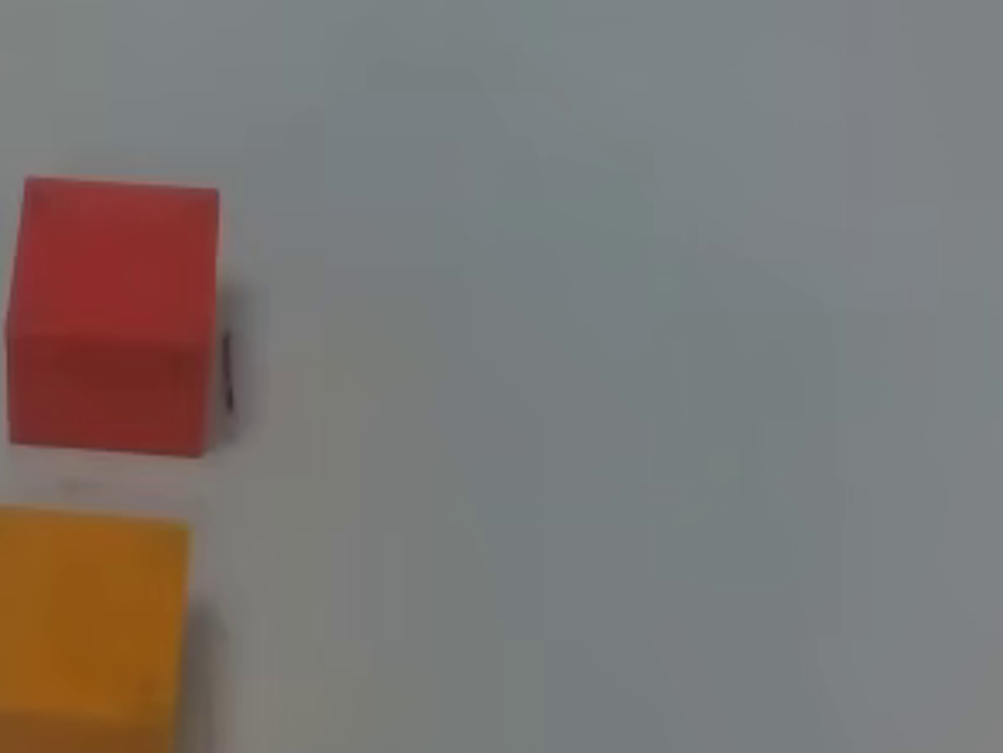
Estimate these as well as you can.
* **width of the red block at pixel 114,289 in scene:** 4.0 centimeters.
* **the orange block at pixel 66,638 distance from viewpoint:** 36.2 centimeters.
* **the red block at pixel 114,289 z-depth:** 40.7 centimeters.
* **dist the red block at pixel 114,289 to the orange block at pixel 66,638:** 7.7 centimeters.
